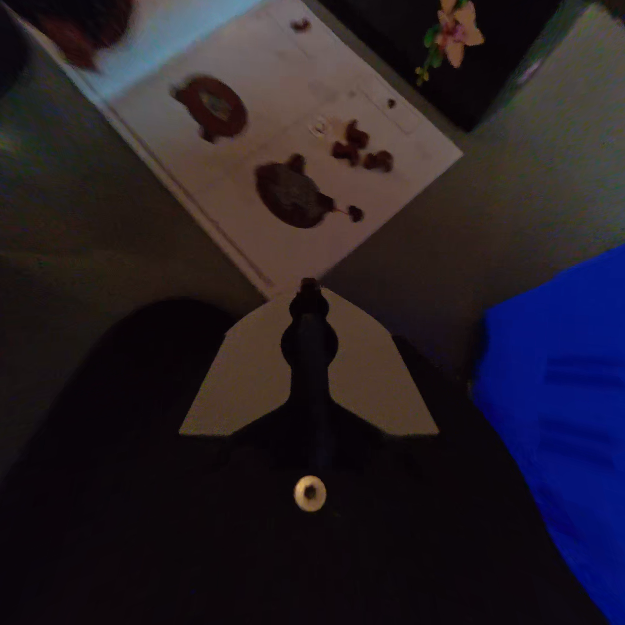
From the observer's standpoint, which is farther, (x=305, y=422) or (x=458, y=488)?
(x=305, y=422)

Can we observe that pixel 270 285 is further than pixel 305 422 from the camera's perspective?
Yes

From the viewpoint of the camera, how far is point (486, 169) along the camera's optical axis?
0.188 metres

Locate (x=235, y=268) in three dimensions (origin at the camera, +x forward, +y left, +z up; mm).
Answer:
(169, 50, 29)

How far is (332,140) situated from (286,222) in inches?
2.82

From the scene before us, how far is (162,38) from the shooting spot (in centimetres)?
19.7

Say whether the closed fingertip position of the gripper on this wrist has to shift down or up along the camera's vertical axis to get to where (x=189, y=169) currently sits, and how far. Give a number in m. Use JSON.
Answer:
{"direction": "up", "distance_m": 0.088}

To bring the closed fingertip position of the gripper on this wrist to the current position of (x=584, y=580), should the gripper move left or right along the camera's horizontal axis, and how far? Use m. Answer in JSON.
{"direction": "right", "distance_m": 0.074}

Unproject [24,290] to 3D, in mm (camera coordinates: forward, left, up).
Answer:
(162, 178, 14)

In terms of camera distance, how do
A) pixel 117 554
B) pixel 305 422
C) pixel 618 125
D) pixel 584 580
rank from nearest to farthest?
pixel 117 554
pixel 584 580
pixel 305 422
pixel 618 125

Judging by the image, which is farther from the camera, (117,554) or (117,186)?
(117,186)

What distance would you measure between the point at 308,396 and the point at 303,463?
0.111 ft

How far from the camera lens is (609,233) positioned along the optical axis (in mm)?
180

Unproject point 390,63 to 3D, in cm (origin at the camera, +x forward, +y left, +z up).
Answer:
(20.0, -5.9, 19.0)

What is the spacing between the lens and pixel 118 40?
137 mm

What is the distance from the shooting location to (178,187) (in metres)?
0.177

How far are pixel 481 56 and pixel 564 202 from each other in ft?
0.363

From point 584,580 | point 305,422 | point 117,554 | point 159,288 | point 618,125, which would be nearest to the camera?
point 117,554

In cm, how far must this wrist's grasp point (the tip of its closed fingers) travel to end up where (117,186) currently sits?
15.3

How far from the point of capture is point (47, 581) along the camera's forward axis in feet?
0.391

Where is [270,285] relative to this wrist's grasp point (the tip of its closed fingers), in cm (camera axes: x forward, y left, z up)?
(2.4, 2.6, 0.7)

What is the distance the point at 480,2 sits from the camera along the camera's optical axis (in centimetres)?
14.0

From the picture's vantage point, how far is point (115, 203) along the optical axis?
0.570 ft

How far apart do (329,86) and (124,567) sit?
263mm

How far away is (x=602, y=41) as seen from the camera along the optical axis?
0.214m

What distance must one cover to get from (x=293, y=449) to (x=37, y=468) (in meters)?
0.126

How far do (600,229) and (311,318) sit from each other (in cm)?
20.9
